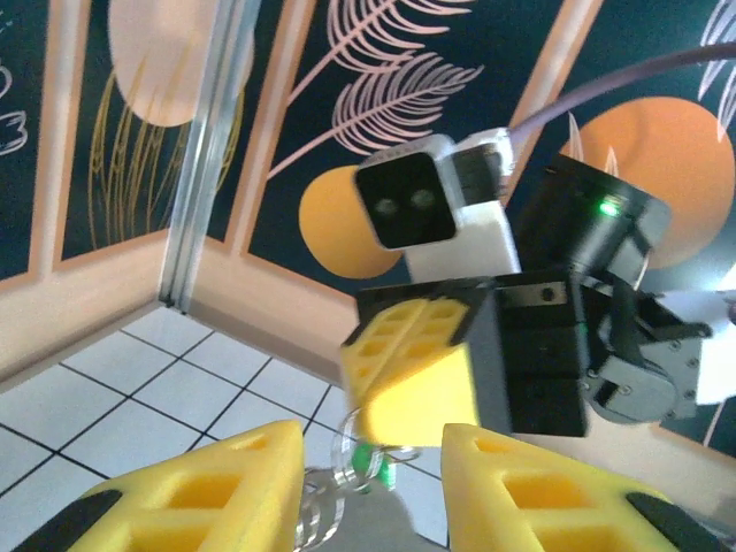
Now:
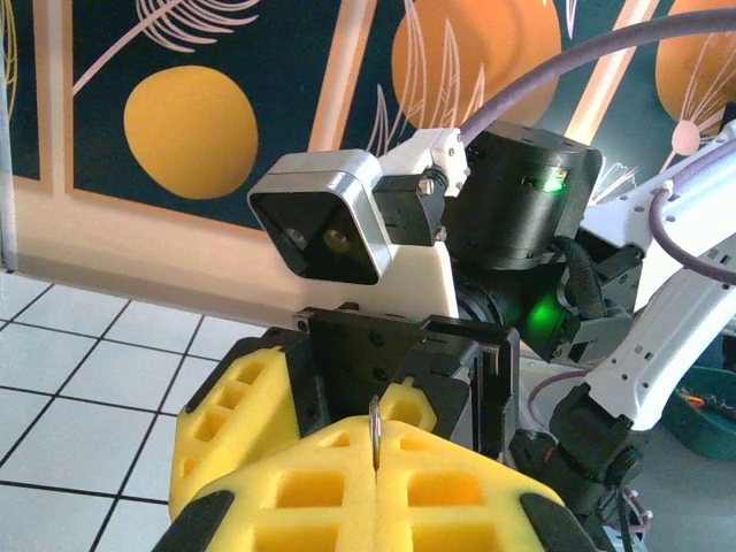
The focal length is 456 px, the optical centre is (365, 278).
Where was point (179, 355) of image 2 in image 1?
[306, 419]
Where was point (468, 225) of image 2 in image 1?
moved
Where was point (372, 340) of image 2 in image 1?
moved
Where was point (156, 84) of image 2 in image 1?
[334, 177]
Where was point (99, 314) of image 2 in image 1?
[245, 365]
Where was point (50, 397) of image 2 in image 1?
[199, 433]
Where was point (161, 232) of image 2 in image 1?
[308, 301]
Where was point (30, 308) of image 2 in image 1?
[195, 349]
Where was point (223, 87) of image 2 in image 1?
hidden
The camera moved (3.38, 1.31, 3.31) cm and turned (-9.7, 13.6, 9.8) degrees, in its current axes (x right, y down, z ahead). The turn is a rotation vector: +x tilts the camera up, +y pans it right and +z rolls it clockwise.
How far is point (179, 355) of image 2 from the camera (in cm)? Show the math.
Match in image 1: (306, 419)
Lens distortion: small
With the camera's turn undone = (306, 419) rotated by (9.7, -13.6, -9.8) degrees = (215, 361)
Disparity in x = 215 - 179 = 36 px
Pixels from centre = 215 - 365 = -150 px
Depth = (focal length * move right - pixels from centre * move ahead) / disparity = (456 * 3.38 - (-150) * 3.31) / 36 = (1541.28 - (-496.5)) / 36 = 2037.78 / 36 = 56.6 cm
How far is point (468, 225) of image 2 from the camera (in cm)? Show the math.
Match in image 1: it moved, so can't triangulate
Depth by eye ≈ 21.3 cm
